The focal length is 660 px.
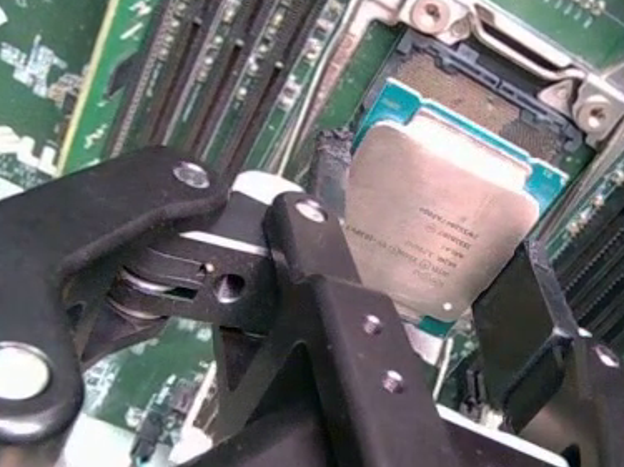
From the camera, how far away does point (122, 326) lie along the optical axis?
10.8 cm

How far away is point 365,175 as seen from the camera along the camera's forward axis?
0.14m

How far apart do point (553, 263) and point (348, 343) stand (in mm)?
119

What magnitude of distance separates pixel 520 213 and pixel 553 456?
0.06 metres

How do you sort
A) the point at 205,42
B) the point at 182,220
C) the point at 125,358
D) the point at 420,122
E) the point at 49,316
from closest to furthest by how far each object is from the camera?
the point at 49,316
the point at 182,220
the point at 420,122
the point at 205,42
the point at 125,358

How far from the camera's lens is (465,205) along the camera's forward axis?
14.0 centimetres

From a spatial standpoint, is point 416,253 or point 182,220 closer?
point 182,220

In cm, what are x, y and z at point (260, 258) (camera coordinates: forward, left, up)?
(10.9, 0.8, -0.4)

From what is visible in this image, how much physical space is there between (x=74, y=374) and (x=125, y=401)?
178 mm

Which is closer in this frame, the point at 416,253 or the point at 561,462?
the point at 561,462

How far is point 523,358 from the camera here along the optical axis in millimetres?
124

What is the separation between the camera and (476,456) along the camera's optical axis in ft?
0.27

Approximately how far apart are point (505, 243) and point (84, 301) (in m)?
0.09

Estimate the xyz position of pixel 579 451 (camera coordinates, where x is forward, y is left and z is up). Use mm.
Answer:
(92, -39, -32)

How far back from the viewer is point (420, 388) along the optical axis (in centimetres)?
7.7

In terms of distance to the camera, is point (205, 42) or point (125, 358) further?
point (125, 358)

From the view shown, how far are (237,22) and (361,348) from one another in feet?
0.33

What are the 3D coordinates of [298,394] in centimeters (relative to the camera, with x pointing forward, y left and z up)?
(8.7, 0.2, -2.1)

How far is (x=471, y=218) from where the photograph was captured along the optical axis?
14.1cm

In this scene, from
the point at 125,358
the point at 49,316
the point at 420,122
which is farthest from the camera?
the point at 125,358

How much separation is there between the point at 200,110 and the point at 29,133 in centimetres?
4.8

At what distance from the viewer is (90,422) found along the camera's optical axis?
264 mm

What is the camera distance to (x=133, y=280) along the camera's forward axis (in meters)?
0.10
